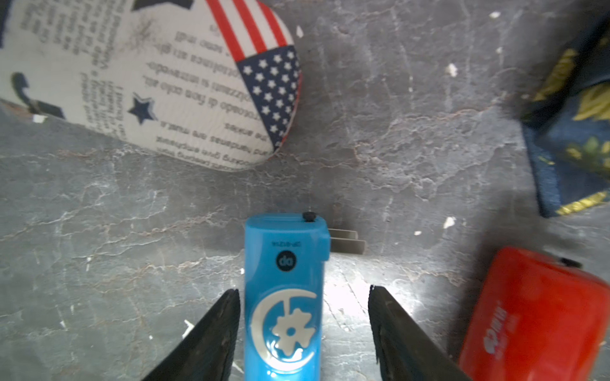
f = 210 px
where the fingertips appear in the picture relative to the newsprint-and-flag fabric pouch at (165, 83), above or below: below
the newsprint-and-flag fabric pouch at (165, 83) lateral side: left
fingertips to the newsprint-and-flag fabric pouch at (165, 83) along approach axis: 0.9 centimeters
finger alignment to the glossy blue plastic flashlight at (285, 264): 0.7 centimeters to the left / 2.6 centimeters up
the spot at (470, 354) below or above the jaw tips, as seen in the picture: below
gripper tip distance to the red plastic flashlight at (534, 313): 8.9 centimeters
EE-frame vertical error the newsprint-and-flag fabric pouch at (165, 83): 8.4 centimeters up
